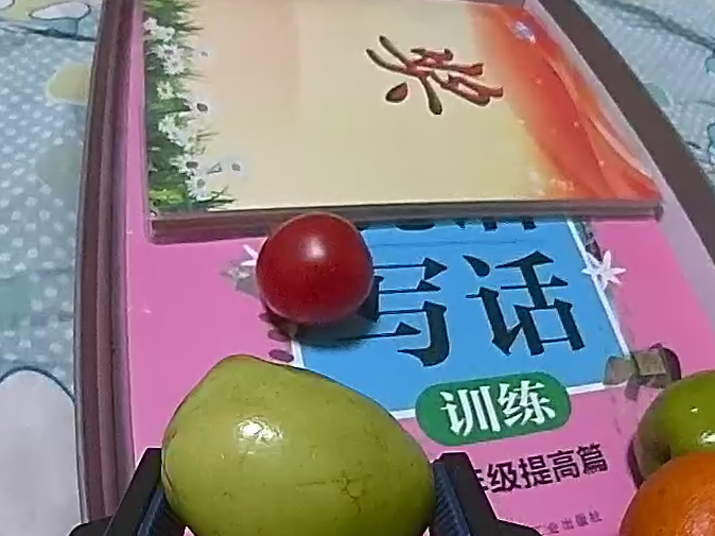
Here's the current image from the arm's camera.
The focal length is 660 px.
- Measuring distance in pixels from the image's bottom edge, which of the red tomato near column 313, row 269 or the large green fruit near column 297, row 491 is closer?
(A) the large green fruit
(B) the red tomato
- A
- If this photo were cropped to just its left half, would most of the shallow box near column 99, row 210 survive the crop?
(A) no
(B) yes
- B
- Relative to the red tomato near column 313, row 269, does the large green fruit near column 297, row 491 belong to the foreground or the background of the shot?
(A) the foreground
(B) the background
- A
